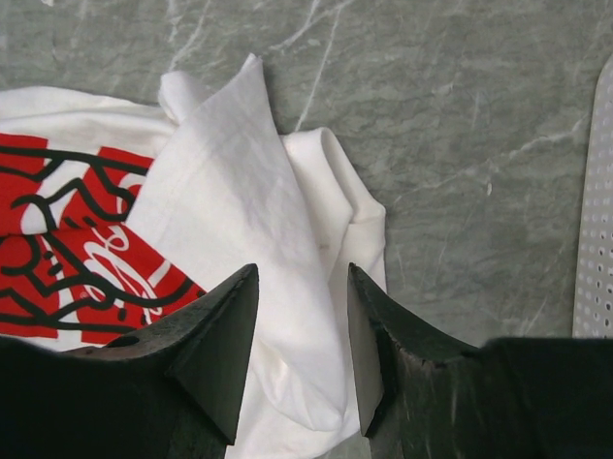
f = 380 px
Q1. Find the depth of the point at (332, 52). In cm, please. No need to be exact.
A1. About 29 cm.

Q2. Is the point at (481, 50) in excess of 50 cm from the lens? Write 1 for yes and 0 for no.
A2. 0

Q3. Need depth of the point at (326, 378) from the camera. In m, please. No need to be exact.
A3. About 0.23 m.

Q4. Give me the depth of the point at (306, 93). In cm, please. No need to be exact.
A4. About 29 cm.

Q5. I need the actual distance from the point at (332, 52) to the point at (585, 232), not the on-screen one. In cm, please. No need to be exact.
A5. About 23 cm.

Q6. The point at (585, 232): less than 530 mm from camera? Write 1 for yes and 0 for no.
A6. 1

